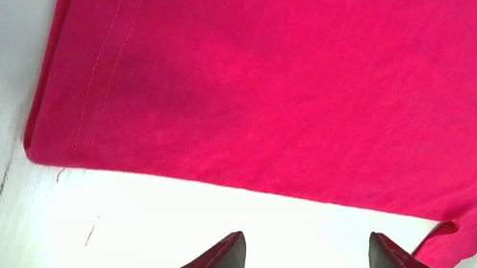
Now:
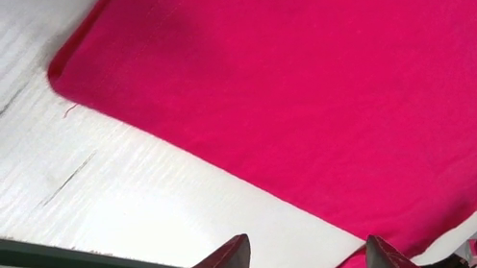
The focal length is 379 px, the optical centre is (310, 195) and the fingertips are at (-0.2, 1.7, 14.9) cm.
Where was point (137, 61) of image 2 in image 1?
[106, 109]
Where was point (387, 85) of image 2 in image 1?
[406, 50]
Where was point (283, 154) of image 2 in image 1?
[305, 156]
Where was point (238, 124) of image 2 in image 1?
[243, 140]
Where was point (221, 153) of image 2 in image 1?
[234, 173]
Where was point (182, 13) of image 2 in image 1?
[134, 47]
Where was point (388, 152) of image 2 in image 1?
[433, 122]
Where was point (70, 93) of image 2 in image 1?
[49, 158]
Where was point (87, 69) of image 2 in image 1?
[58, 131]
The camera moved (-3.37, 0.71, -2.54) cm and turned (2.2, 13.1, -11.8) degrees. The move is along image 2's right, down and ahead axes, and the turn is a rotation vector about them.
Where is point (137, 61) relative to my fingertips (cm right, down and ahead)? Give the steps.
In image 1: (106, 109)
Lens distortion: small
Corrected for the turn = (106, 109) rotated by (-2.2, -13.1, 11.8) degrees = (6, 56)
Shift in x = 6 - 137 = -131 px
Pixels from centre = 6 - 310 = -304 px
Depth = (focal length * move right - pixels from centre * move ahead) / shift = (379 * (-3.37) - (-304) * (-2.54)) / (-131) = (-1277.23 - 772.16) / (-131) = -2049.39 / (-131) = 15.6 cm
Right of the camera = (x - centre x) * depth / focal length = (137 - 310) * 15.6 / 379 = -7.1 cm
Down from the camera = (y - centre y) * depth / focal length = (61 - 195) * 15.6 / 379 = -5.5 cm
From the fingertips = (right, down, depth) - fingertips = (-7.1, -5.5, 15.6) - (-0.2, 1.7, 14.9) = (-6.9, -7.2, 0.7) cm
Between the fingers? no
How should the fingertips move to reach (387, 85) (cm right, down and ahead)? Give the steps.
In image 1: (406, 50)
Lens distortion: small
Corrected for the turn = (406, 50) rotated by (-2.2, -13.1, 11.8) degrees = (342, 84)
Shift in x = 342 - 387 = -45 px
Pixels from centre = 342 - 310 = 32 px
Depth = (focal length * move right - pixels from centre * move ahead) / shift = (379 * (-3.37) - 32 * (-2.54)) / (-45) = (-1277.23 - (-81.28)) / (-45) = -1195.95 / (-45) = 26.6 cm
Right of the camera = (x - centre x) * depth / focal length = (387 - 310) * 26.6 / 379 = 5.4 cm
Down from the camera = (y - centre y) * depth / focal length = (85 - 195) * 26.6 / 379 = -7.7 cm
From the fingertips = (right, down, depth) - fingertips = (5.4, -7.7, 26.6) - (-0.2, 1.7, 14.9) = (5.6, -9.4, 11.7) cm
Between the fingers? no
